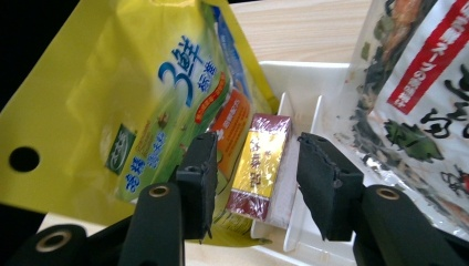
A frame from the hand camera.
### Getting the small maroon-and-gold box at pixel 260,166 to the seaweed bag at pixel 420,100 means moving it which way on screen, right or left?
right

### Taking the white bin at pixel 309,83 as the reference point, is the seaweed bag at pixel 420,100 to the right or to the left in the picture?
right

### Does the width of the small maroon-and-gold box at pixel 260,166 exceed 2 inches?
no

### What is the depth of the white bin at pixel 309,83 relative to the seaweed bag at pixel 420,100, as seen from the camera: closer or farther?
farther

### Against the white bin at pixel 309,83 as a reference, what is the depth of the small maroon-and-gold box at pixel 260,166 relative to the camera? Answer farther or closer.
closer

